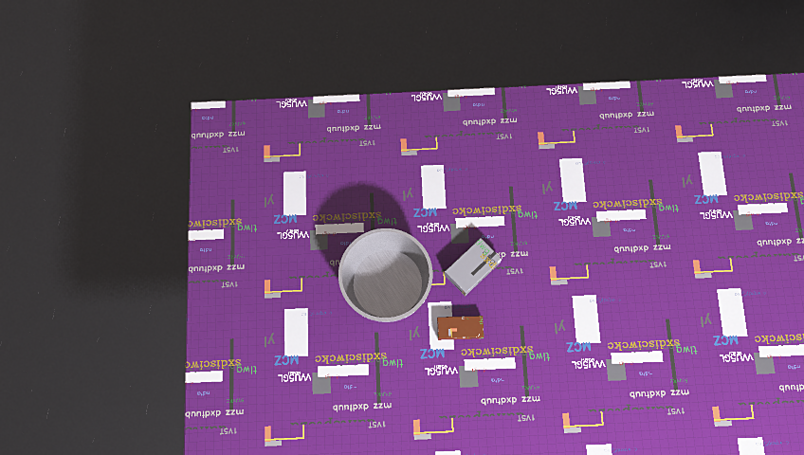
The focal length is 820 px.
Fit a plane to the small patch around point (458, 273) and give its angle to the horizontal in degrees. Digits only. 0
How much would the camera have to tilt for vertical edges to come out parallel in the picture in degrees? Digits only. 76
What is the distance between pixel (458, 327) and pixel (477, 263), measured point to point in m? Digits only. 0.082
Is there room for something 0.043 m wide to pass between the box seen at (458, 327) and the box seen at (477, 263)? No
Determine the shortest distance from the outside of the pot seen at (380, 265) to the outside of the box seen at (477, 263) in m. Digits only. 0.021
